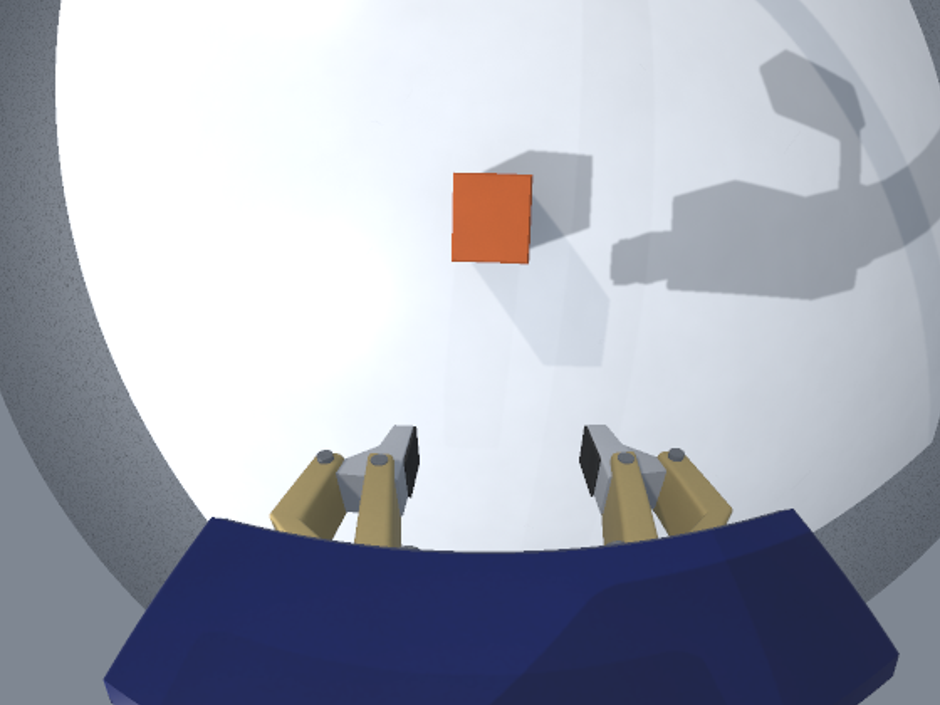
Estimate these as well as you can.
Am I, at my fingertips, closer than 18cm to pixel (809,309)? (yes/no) No
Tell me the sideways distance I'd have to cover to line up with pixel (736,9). Right by 17.6cm
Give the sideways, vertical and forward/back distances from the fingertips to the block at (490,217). Left by 0.2cm, then up by 6.5cm, then forward by 7.8cm
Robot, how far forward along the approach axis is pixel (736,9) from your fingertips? 13.1cm
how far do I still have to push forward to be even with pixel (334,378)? 13.6cm
